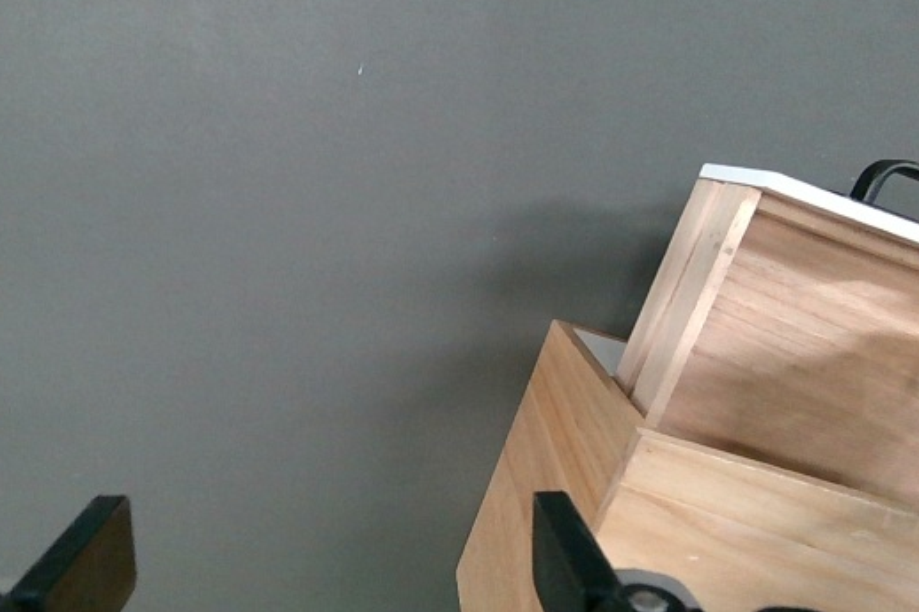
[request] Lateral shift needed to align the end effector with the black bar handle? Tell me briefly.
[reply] About 29.3 cm to the right, I think.
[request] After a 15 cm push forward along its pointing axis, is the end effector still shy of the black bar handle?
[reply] Yes.
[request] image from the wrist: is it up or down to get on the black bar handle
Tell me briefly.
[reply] Up, as the camera sees it.
